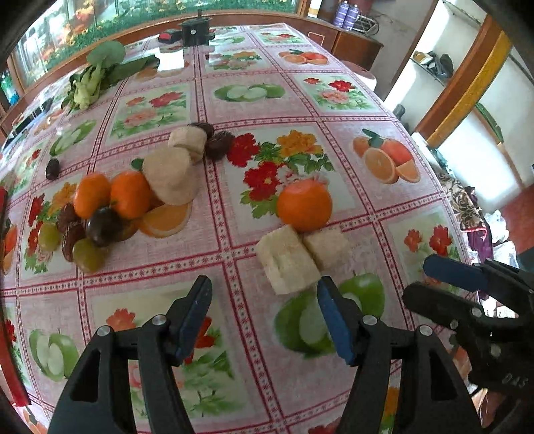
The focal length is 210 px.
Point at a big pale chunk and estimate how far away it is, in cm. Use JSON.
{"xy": [170, 175], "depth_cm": 12.1}
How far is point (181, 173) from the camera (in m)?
0.123
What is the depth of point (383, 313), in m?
0.126
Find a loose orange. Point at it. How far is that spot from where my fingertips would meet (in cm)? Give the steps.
Where the fingertips would meet: pixel (264, 279), depth: about 13.1 cm
Loose orange: pixel (304, 205), depth: about 12.6 cm
Forward = object depth - fingertip depth = 12.6 - 13.1 = -0.5 cm
Right of the fingertips: about 2.5 cm
Down from the fingertips: about -4.7 cm
Straight-line distance = sqrt(forward^2 + right^2 + down^2) = sqrt((-0.5)^2 + 2.5^2 + (-4.7)^2) = 5.3 cm
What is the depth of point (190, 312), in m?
0.082
